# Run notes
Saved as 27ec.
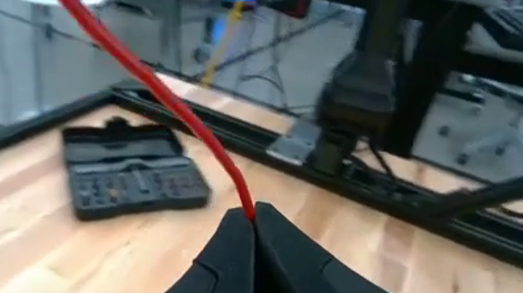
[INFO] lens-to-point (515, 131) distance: 2881 millimeters
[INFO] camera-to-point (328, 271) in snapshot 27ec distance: 71 millimeters
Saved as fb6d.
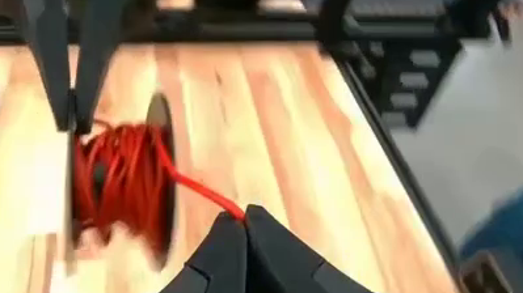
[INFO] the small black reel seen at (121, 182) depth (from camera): 143 millimeters
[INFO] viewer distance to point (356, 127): 567 millimeters
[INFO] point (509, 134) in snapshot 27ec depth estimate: 2865 millimeters
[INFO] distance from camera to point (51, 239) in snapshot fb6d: 380 millimeters
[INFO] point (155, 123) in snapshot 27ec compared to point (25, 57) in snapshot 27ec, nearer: Point (155, 123) in snapshot 27ec
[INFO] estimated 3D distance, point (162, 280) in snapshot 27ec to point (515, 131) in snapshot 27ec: 3001 millimeters
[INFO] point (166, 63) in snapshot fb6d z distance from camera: 607 millimeters
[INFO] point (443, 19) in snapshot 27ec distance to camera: 890 millimeters
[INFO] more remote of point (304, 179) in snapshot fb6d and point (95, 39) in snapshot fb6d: Point (304, 179) in snapshot fb6d
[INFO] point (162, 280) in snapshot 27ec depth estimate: 402 millimeters
